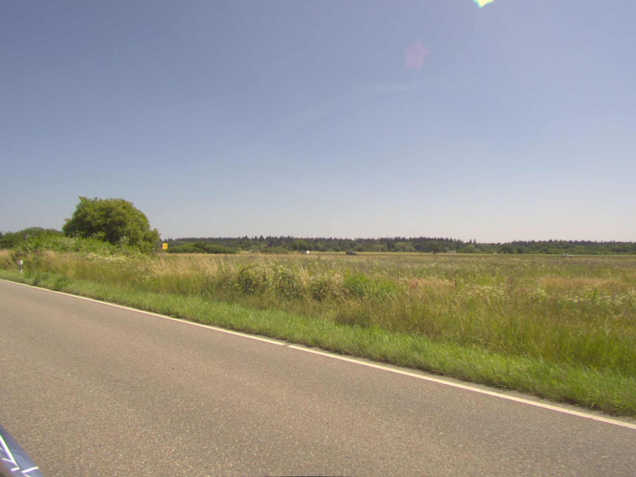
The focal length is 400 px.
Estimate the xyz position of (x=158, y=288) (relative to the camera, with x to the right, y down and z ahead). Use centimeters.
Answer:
(-552, 168, 1360)

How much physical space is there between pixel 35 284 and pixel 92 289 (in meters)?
4.49

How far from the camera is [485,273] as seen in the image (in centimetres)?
2952

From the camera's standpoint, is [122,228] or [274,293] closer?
[274,293]

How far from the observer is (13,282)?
18299 millimetres

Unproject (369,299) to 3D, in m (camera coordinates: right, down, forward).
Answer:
(1.25, 1.43, 9.66)

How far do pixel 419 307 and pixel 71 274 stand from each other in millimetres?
16441

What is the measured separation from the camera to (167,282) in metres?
13.8

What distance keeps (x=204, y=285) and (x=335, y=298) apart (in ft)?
15.1

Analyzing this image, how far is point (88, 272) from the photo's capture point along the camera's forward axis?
722 inches

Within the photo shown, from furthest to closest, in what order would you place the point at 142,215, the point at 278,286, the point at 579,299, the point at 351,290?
the point at 142,215 > the point at 579,299 > the point at 278,286 > the point at 351,290

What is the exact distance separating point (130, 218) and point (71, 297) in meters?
22.3

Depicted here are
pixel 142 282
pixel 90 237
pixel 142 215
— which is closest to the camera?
pixel 142 282

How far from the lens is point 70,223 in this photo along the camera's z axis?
3403 cm

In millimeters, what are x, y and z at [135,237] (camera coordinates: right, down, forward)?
(-15857, -110, 34286)

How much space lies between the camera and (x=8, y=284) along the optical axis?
17.2 m

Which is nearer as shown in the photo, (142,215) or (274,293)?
(274,293)

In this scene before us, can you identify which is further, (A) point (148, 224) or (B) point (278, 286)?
(A) point (148, 224)

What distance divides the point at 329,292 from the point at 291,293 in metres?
1.39

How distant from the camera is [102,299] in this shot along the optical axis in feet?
38.5

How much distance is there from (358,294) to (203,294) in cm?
488

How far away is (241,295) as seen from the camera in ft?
36.6

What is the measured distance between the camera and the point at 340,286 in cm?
1035
